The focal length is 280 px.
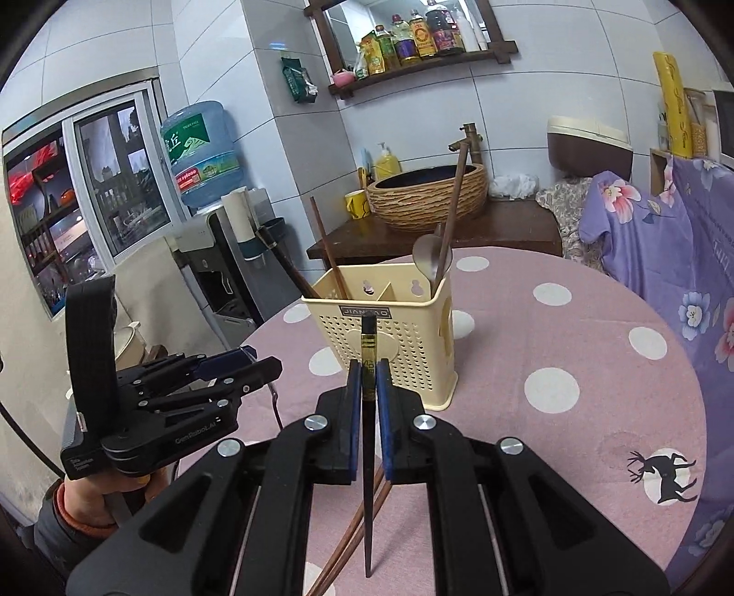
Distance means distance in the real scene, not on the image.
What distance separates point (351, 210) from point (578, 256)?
0.84 metres

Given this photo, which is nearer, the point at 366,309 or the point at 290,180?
the point at 366,309

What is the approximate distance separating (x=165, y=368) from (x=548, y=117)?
46.29 inches

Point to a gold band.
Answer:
[367,341]

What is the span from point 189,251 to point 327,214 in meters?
0.57

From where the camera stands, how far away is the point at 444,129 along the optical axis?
91.5 centimetres

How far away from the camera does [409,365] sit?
275mm

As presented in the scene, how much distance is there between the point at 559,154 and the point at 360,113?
2.634 feet

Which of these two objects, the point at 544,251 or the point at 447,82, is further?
the point at 447,82

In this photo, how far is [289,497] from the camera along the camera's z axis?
47 millimetres

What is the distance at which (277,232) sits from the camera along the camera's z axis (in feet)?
3.00

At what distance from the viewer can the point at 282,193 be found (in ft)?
3.07

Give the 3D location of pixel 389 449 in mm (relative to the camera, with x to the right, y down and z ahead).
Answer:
(6, 42, 69)

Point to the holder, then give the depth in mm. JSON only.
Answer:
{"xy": [404, 339], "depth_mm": 251}

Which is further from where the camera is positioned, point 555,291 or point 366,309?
point 555,291

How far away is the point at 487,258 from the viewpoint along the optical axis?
558 mm

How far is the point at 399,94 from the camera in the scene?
35.38 inches

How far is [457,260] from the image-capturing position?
59.1 cm

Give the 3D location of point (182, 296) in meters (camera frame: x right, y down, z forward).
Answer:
(-0.772, 0.003, 0.990)
